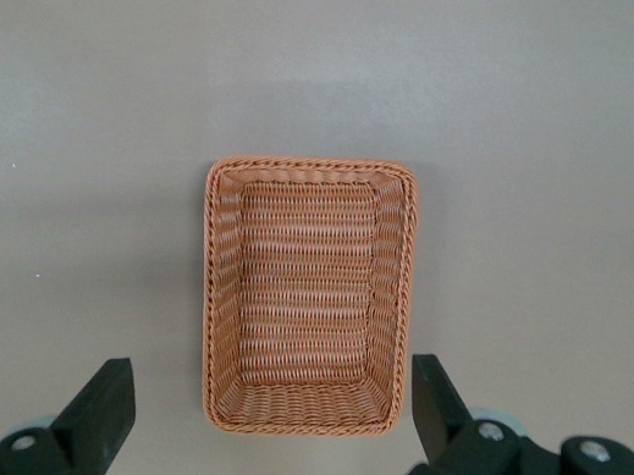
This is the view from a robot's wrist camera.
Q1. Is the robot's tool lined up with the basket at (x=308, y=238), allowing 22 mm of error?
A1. no

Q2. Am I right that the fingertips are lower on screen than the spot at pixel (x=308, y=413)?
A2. No.

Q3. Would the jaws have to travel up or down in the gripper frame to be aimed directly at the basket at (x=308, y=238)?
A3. Down.

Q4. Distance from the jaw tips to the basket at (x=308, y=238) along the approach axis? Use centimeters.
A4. Approx. 43.7 cm.

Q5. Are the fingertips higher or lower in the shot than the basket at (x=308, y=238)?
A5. Lower.

